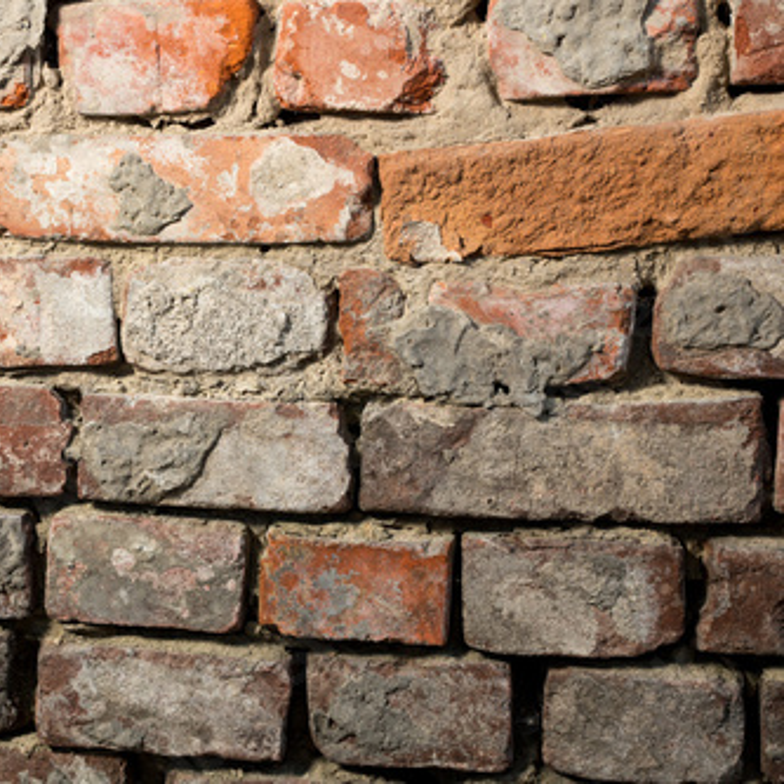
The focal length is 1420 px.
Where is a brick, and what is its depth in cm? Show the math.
Location: (570, 460)
Edge pixels: (363, 460), (763, 460)
Size in the image = 763 - 363 = 400 px
Real size ≈ 25.0 cm
Depth = focal length × real size / size in the image = 1420 × 25.0 / 400 = 88.8 cm
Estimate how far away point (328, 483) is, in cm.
91.3
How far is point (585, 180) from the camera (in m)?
0.869
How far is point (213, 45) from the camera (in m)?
0.894
